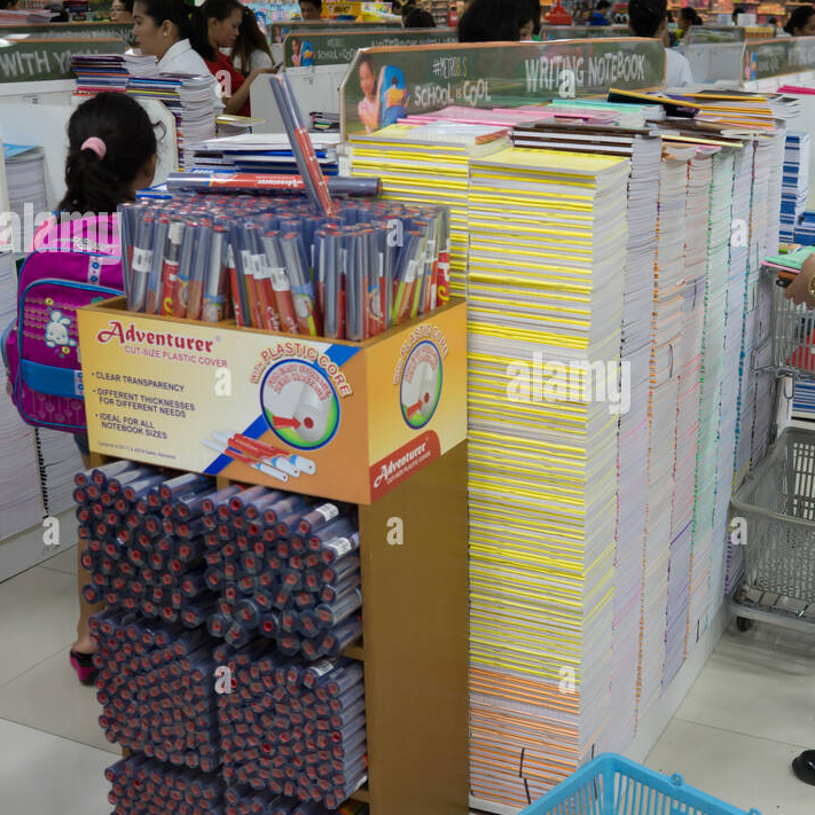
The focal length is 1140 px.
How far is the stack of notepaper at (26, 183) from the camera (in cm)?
386.9
